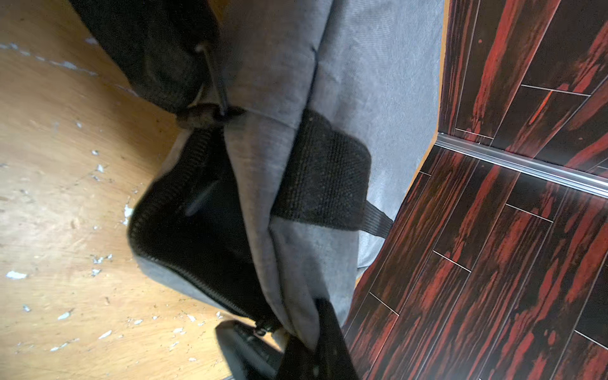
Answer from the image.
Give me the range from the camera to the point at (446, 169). About 29.7 in.
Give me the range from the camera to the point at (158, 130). About 5.2 in.
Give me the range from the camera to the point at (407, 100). About 9.1 in.
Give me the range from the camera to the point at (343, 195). About 3.5 in.
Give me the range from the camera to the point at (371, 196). About 9.0 in.
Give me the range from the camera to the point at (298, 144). About 3.1 in.
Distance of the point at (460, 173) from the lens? About 28.7 in.
